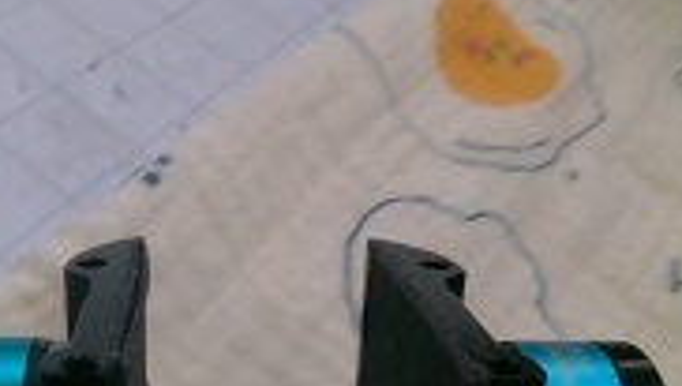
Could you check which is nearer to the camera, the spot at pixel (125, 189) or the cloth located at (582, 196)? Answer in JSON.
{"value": "spot at pixel (125, 189)"}

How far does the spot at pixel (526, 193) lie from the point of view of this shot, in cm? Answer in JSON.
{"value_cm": 20.5}

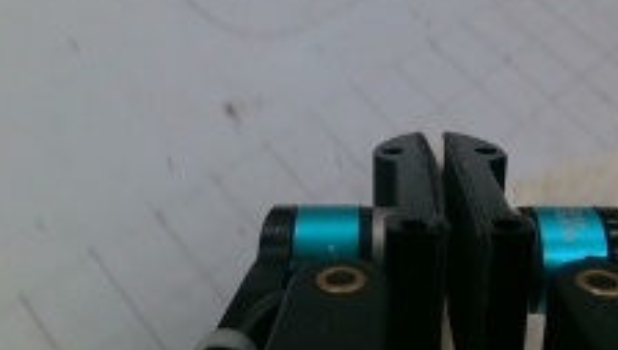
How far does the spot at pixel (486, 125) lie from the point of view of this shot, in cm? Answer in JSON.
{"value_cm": 21.0}

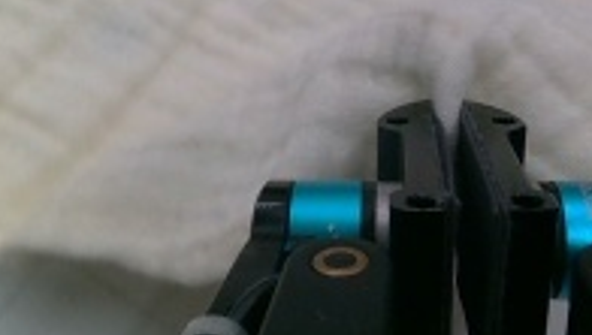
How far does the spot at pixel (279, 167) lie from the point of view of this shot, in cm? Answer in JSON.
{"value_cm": 13.7}

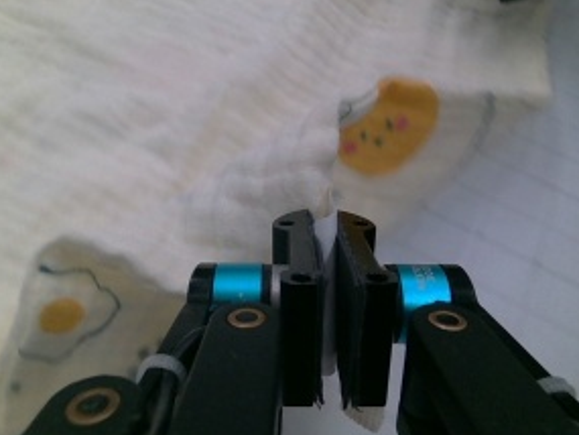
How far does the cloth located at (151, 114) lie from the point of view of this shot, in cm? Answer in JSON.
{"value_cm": 19.0}

